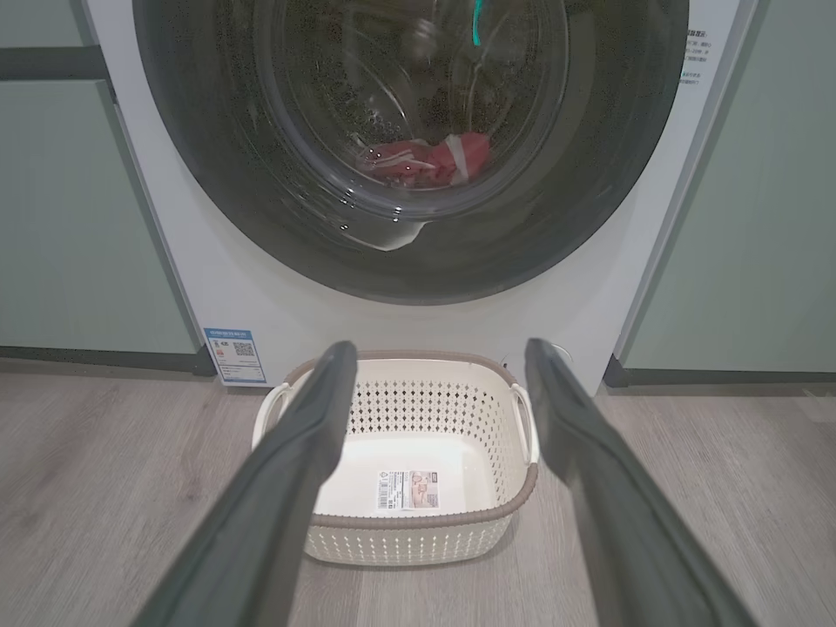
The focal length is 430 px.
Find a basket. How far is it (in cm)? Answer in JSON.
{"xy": [440, 434], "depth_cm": 67.6}
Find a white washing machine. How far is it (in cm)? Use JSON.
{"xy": [416, 158], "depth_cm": 58.3}
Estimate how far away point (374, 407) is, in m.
0.65
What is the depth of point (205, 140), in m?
0.43
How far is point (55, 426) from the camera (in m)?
0.67
